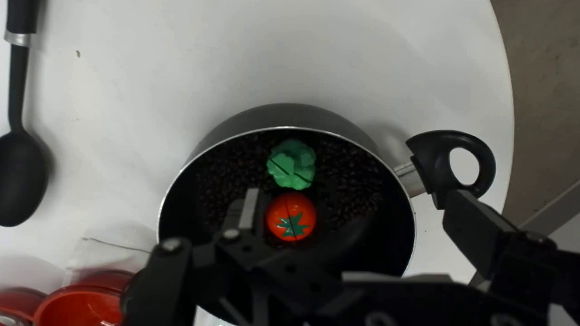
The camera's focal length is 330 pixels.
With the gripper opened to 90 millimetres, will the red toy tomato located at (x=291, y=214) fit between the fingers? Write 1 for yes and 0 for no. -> 1
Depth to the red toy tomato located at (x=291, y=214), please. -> ~375 millimetres
